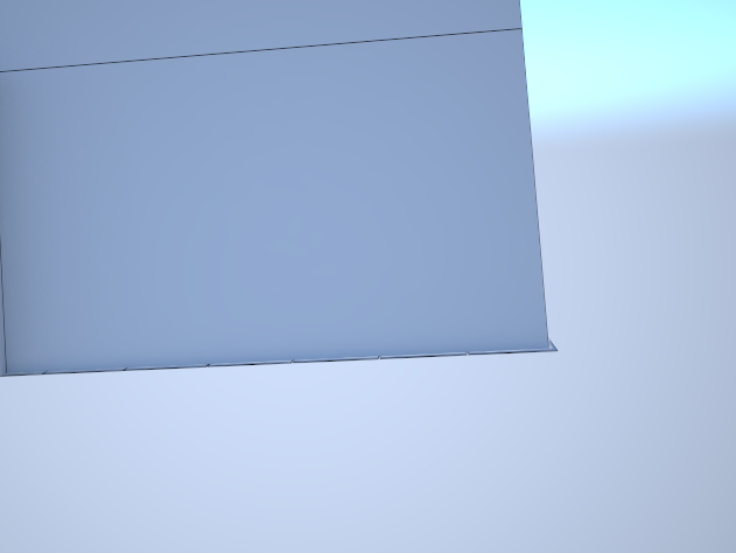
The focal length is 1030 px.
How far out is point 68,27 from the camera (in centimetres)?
730

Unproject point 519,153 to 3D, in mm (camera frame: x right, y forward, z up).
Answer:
(1060, 7228, 854)

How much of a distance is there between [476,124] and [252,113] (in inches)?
62.8

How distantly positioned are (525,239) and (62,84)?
353cm

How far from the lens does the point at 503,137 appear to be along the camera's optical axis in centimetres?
722

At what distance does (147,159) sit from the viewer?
7.37 m

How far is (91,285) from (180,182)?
3.26ft

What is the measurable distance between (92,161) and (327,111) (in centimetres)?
177

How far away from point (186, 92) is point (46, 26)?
1.18 m

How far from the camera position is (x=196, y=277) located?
7.44m

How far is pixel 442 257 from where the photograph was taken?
7.33 metres

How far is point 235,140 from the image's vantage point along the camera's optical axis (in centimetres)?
732

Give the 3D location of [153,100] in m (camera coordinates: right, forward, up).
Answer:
(-1.56, 7.32, 1.26)

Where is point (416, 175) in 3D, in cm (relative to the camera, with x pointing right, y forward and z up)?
(35, 728, 71)

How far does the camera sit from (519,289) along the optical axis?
7.33 meters

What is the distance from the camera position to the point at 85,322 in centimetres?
752

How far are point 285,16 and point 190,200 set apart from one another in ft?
4.89

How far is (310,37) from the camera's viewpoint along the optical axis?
7.22 m
